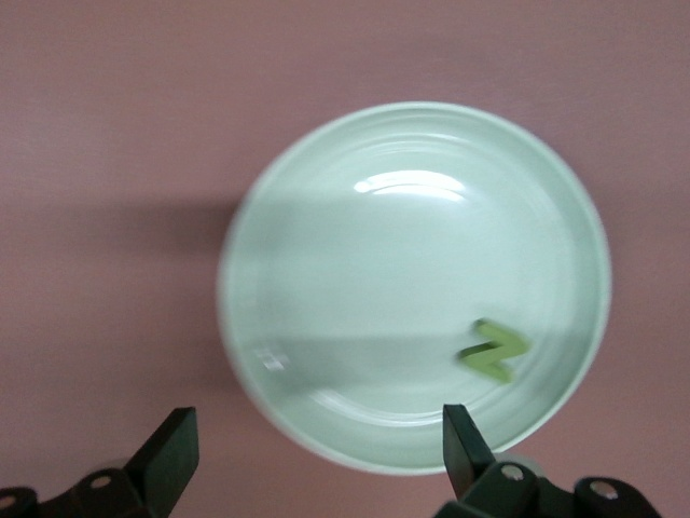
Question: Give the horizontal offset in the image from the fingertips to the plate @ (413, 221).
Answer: right: 4.7 centimetres

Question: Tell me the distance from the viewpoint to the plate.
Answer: approximately 22.5 centimetres

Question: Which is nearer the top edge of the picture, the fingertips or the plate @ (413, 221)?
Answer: the plate @ (413, 221)

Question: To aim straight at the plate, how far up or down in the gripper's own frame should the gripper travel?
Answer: up: 7.3 centimetres

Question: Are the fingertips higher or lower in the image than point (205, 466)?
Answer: higher

